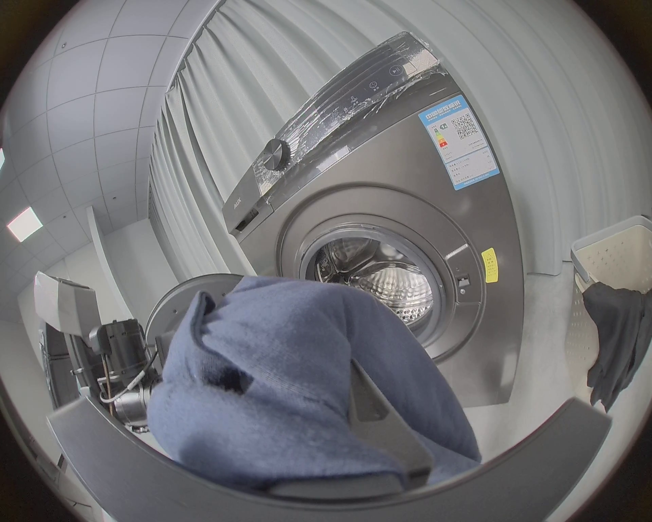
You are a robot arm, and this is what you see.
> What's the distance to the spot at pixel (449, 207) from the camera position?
approximately 0.205m
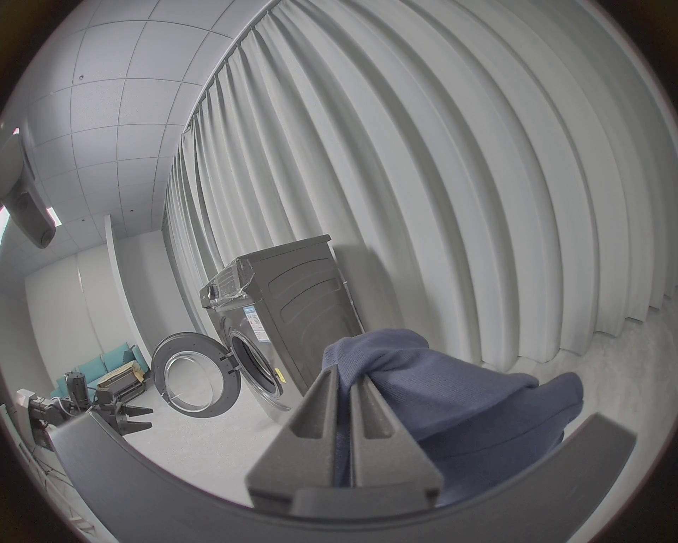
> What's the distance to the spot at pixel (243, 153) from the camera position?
approximately 1.022m
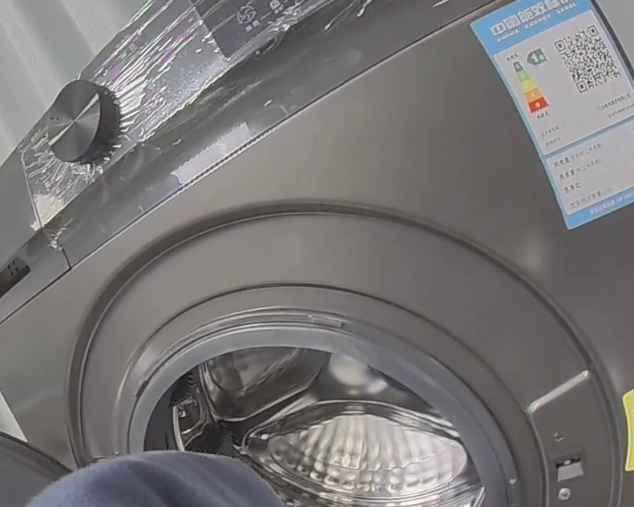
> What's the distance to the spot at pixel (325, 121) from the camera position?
approximately 0.234m
